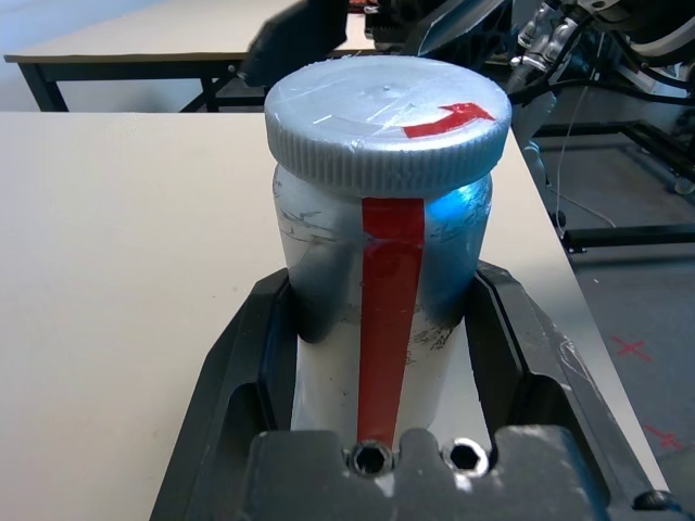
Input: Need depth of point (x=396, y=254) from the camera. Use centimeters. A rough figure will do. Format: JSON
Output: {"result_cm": 9}
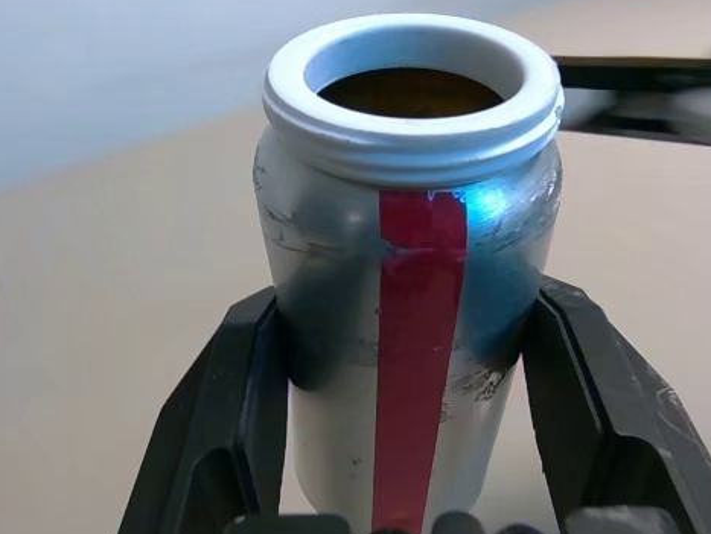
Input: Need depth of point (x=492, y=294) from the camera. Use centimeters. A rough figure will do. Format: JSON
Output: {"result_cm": 9}
